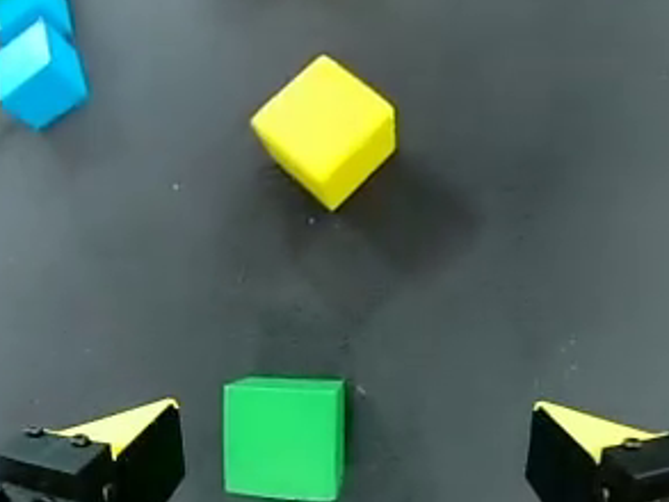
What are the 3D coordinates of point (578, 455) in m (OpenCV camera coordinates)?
(0.047, 0.040, 0.078)

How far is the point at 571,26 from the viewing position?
0.525ft

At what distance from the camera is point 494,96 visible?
15.8cm

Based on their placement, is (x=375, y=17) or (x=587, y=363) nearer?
(x=587, y=363)

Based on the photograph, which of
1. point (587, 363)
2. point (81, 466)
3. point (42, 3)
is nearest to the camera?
point (81, 466)

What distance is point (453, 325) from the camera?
14.6cm

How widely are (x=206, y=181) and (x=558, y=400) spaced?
0.460 ft

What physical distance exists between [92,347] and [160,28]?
135 mm

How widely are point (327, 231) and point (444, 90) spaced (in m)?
0.065

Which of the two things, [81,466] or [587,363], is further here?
[587,363]

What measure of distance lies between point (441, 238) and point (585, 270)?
50mm

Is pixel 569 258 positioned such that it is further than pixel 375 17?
No

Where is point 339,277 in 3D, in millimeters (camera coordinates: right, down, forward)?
(1, 8, 154)

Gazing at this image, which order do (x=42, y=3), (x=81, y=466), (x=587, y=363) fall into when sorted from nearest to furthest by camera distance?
(x=81, y=466) → (x=587, y=363) → (x=42, y=3)

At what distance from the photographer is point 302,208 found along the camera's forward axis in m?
0.160

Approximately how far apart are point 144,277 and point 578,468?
14.6 cm

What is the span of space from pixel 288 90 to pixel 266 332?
0.076 m

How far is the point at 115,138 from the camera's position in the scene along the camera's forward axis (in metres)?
0.176

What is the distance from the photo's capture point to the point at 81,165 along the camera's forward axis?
176mm

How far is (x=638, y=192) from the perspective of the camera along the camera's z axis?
14.4 cm

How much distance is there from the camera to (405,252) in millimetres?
153

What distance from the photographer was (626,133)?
149 millimetres

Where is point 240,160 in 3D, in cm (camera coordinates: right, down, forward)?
(-3.3, -3.2, 16.6)
